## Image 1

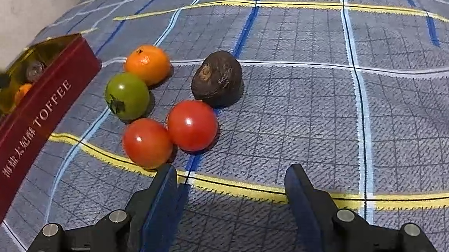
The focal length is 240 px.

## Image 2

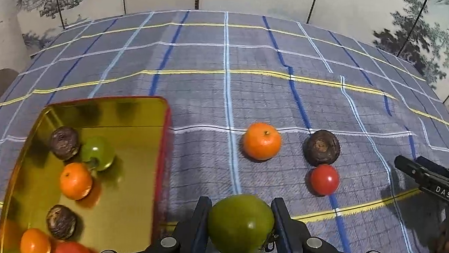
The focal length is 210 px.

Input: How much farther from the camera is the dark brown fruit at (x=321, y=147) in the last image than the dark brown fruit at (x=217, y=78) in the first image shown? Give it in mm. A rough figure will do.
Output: 56
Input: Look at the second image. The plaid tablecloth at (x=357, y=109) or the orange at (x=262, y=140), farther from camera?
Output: plaid tablecloth
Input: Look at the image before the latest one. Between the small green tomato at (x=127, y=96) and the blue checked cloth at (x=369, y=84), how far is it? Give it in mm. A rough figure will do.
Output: 178
